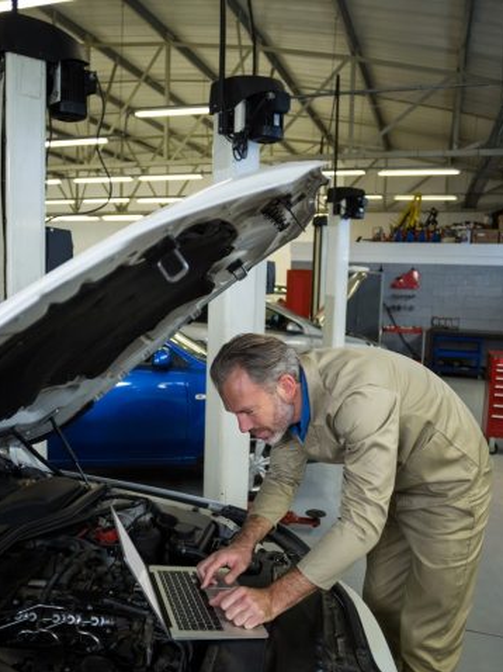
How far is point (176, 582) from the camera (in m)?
1.302
